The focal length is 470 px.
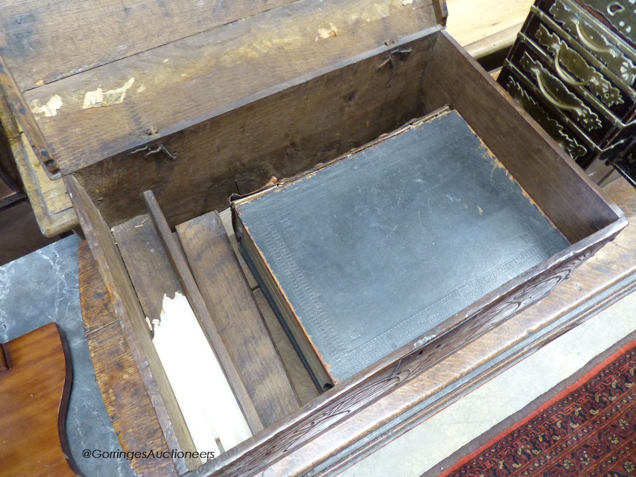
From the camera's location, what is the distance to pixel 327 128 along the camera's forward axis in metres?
1.10

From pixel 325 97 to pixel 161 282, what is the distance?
0.51 meters

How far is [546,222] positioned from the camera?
0.95 meters

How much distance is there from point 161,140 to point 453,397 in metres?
0.86

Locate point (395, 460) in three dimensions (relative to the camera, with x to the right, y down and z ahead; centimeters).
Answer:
(19, 53, 114)

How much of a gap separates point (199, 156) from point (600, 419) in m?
1.20

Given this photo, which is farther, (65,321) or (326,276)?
(65,321)

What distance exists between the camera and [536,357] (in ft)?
4.11

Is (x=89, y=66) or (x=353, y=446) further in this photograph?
(x=353, y=446)

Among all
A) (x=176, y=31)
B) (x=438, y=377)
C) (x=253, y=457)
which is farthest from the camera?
(x=438, y=377)

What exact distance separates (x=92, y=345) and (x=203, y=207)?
14.3 inches

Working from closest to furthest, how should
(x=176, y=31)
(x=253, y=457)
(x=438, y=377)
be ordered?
(x=253, y=457), (x=176, y=31), (x=438, y=377)

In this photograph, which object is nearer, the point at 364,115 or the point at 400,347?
the point at 400,347

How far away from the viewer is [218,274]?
97 centimetres

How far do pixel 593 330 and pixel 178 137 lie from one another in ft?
3.91

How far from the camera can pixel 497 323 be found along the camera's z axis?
99 cm

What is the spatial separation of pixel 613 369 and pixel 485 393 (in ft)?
1.25

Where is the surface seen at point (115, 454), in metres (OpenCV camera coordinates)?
(-0.43, 0.46, 1.01)

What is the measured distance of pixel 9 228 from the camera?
136cm

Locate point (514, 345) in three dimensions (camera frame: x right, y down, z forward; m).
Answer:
(0.43, 0.23, 1.04)

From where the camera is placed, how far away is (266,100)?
0.90m

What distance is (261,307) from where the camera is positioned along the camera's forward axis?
3.26 ft

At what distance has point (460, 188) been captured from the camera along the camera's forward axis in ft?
3.24
